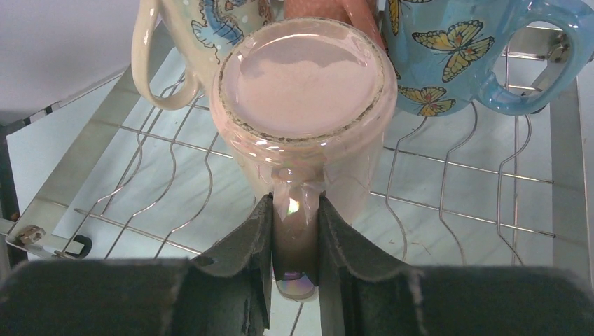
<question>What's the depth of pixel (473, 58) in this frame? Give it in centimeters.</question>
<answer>Roughly 18.9cm.</answer>
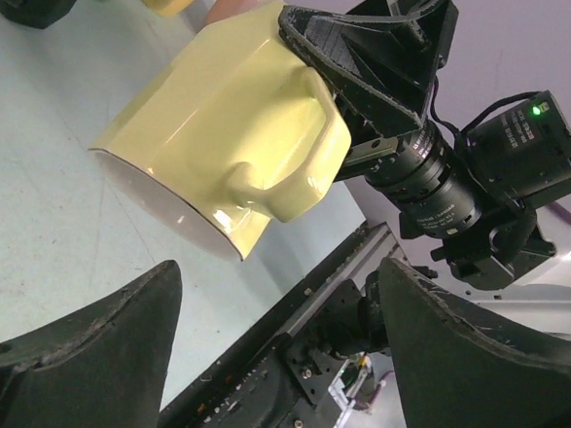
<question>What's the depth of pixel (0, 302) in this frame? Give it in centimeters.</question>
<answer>Roughly 29.8cm.</answer>
